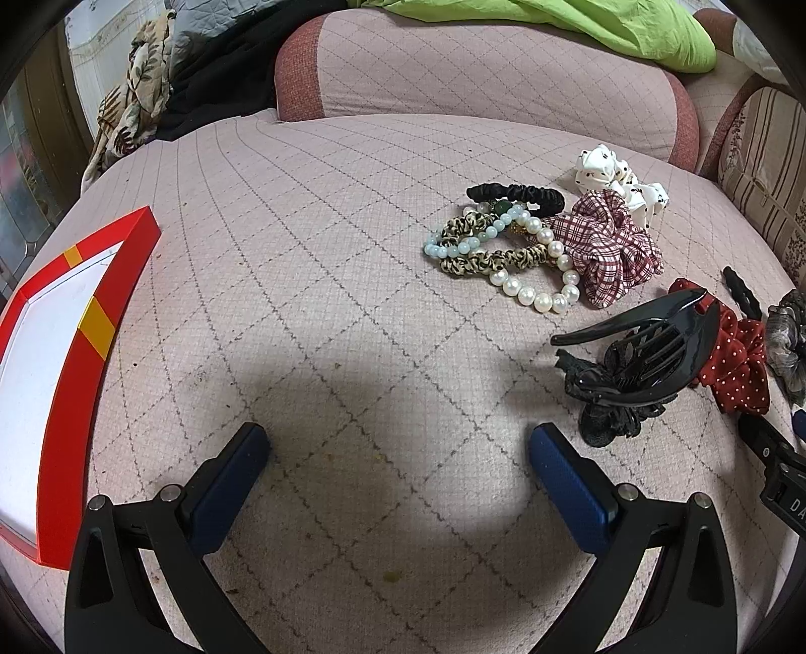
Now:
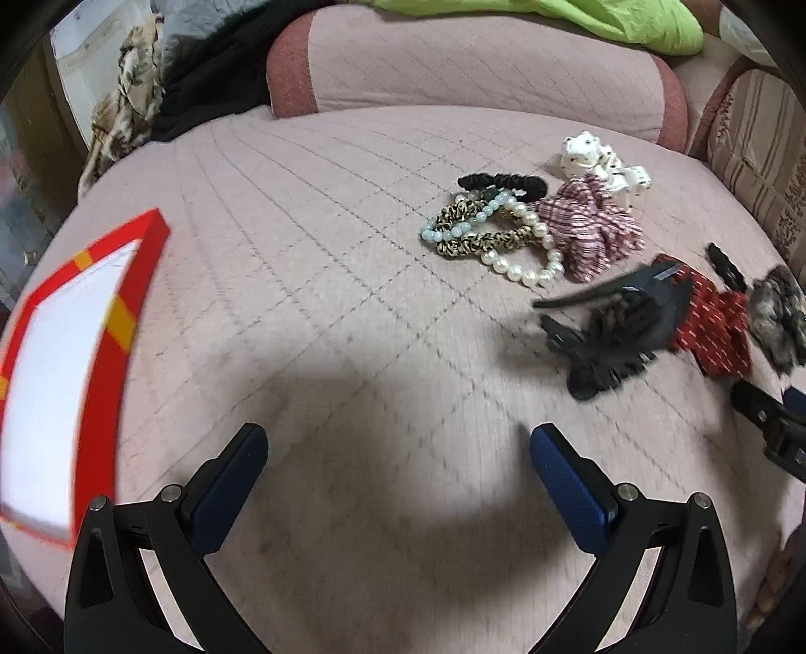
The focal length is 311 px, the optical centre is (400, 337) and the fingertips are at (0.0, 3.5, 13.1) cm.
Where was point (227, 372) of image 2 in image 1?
[203, 393]
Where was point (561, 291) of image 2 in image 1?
[576, 318]
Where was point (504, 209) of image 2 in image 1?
[516, 224]
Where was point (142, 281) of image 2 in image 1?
[125, 284]
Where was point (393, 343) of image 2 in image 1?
[386, 373]
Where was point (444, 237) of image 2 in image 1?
[449, 253]
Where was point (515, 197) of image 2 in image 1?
[528, 212]
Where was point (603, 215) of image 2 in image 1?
[623, 235]
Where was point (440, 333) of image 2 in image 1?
[440, 363]
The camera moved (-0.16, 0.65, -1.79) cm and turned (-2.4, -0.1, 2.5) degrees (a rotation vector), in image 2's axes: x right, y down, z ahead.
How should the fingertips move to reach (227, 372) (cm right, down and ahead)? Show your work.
Match in image 1: (203, 393)
Lens distortion: too large to triangulate
Depth ≈ 13.7 cm
Right of the camera ≈ -8.6 cm
Down from the camera ≈ 1.8 cm
Offset = (right, down, depth) - fingertips = (-8.6, 1.8, 13.7) - (0.0, 3.5, 13.1) = (-8.6, -1.7, 0.6) cm
Would the fingertips close on that exact spot? no
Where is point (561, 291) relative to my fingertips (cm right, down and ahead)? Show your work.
Match in image 1: (576, 318)
Lens distortion: too large to triangulate
Depth ≈ 15.8 cm
Right of the camera ≈ 9.1 cm
Down from the camera ≈ -2.6 cm
Offset = (right, down, depth) - fingertips = (9.1, -2.6, 15.8) - (0.0, 3.5, 13.1) = (9.1, -6.1, 2.7) cm
Would the fingertips close on that exact spot? no
